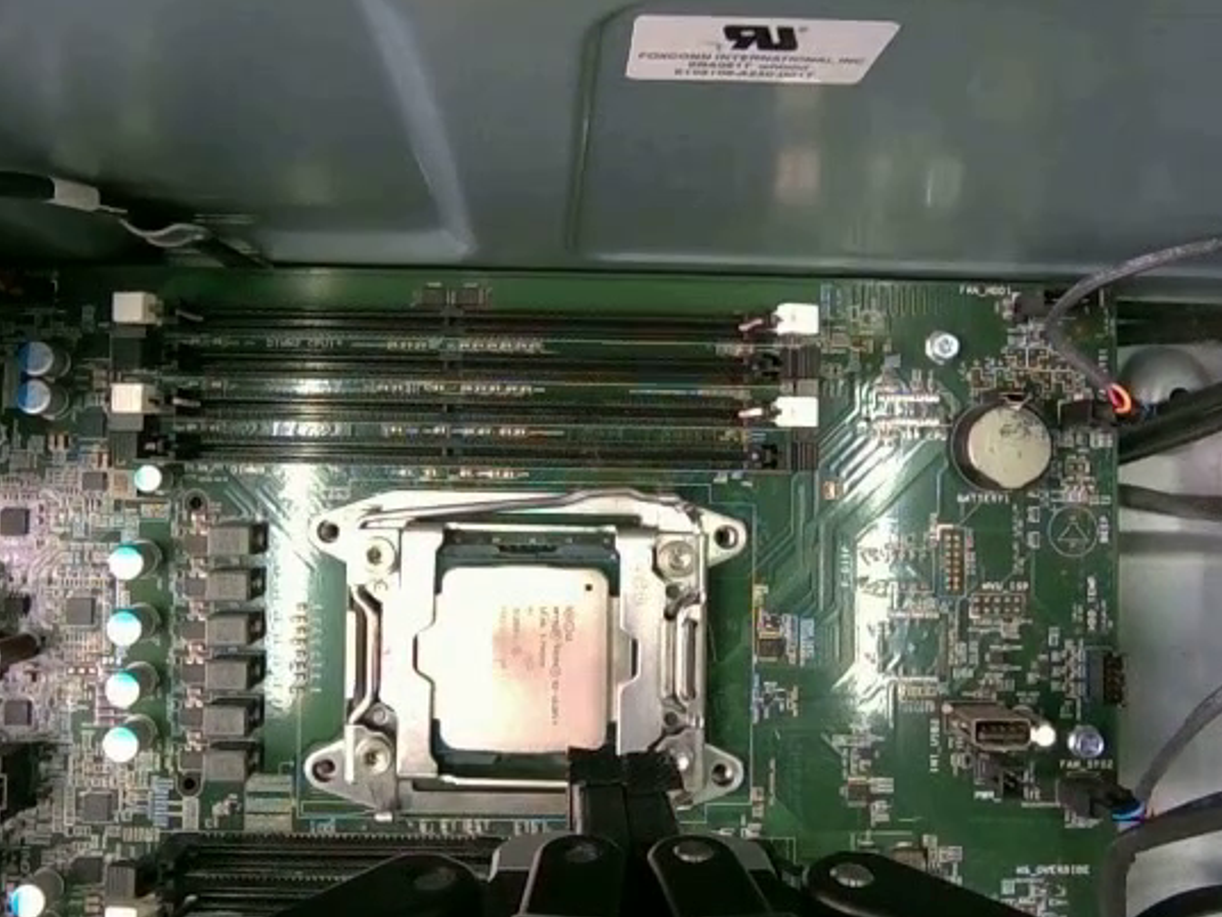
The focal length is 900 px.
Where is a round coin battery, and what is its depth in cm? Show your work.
Position in the image: (1004, 443)
Endpoints: (951, 445), (1052, 445)
Span in pixels = 1052 - 951 = 101 px
True span ≈ 2.3 cm
Distance from the camera = focal length × true span / span in pixels = 900 × 2.3 / 101 = 20.5 cm
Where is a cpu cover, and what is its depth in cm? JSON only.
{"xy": [379, 635], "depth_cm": 20.8}
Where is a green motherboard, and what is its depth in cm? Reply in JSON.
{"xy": [885, 589], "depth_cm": 21.5}
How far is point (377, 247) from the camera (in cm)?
20.9
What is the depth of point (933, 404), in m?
0.217
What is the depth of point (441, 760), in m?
0.207
